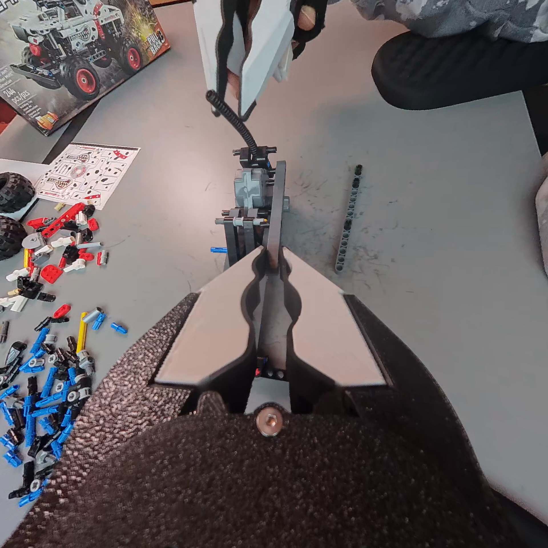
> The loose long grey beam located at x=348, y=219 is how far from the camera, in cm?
21.1 centimetres
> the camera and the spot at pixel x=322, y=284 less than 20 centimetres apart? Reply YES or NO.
YES
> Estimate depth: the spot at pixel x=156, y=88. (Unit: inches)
14.7 inches
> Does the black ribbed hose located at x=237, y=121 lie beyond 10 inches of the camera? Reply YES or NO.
NO
